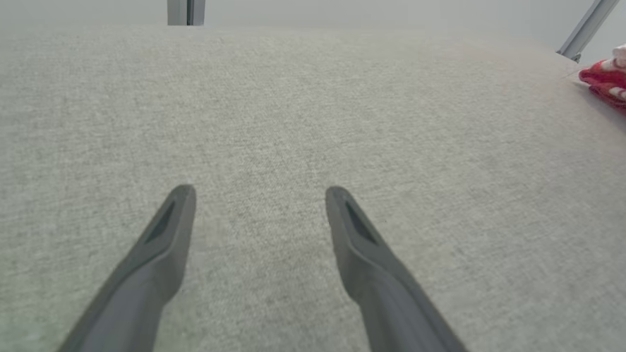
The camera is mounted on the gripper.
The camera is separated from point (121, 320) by 6cm.
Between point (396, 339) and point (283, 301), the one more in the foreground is point (396, 339).
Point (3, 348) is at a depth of 8cm.
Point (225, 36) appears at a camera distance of 26cm.
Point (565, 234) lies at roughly 17cm from the camera.
